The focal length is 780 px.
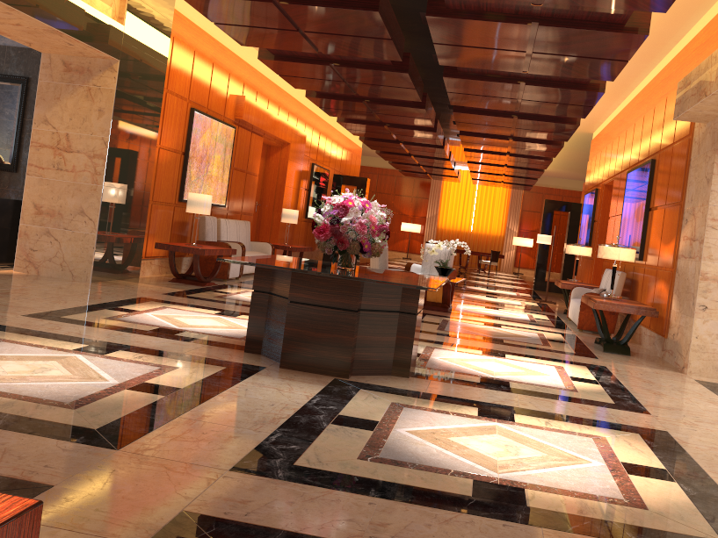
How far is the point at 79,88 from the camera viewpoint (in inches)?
375

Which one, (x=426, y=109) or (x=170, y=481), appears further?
(x=426, y=109)

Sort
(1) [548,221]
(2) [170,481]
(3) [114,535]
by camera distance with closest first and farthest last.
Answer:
(3) [114,535] → (2) [170,481] → (1) [548,221]

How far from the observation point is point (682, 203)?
9.11 m

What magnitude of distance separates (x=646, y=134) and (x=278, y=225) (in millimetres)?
8357

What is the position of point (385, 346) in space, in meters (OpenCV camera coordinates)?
(0.20, 0.58, 5.94)

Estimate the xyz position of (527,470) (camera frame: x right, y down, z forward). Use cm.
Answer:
(84, 100, 392)

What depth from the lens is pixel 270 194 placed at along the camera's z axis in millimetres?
17262

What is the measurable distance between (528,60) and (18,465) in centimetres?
757

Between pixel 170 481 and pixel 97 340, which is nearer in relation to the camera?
pixel 170 481

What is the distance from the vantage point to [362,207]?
6.24 metres

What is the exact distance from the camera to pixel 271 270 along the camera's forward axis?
6.14m

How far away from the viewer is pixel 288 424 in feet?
13.9

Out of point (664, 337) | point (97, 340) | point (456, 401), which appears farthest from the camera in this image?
point (664, 337)

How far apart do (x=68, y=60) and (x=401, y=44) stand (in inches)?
162

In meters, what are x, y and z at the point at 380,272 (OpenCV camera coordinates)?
(0.18, 0.03, 6.47)

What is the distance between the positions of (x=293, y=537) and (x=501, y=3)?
589 cm

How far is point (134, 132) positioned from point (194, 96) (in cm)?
209

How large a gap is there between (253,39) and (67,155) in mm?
2716

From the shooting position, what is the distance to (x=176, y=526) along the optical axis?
2732 millimetres

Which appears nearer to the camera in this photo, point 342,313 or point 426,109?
point 342,313

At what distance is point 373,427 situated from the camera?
172 inches

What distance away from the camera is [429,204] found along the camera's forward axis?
3291cm
